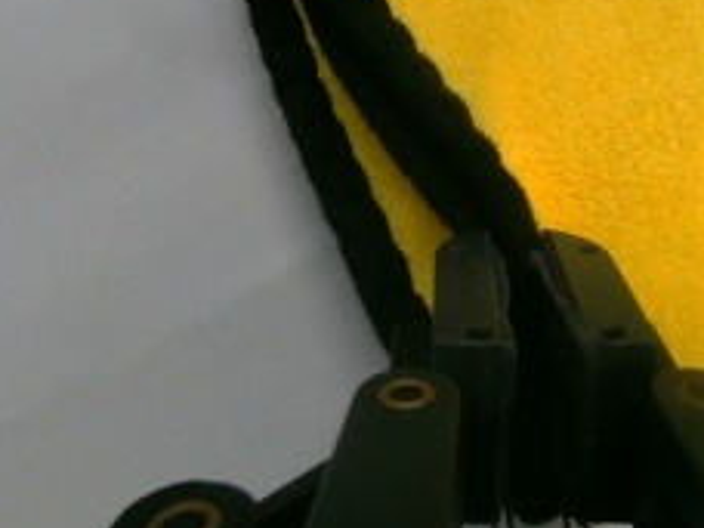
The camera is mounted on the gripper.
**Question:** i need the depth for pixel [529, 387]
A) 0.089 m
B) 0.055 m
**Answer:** A) 0.089 m

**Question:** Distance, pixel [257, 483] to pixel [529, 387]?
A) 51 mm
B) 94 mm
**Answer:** A) 51 mm

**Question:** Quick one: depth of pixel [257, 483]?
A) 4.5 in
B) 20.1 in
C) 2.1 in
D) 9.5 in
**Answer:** A) 4.5 in

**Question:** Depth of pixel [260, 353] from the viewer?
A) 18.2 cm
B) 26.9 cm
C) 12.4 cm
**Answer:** C) 12.4 cm

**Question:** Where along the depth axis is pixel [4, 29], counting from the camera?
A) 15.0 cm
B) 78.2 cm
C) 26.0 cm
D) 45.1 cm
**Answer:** A) 15.0 cm

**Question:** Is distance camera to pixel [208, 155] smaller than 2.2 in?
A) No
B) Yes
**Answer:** A) No

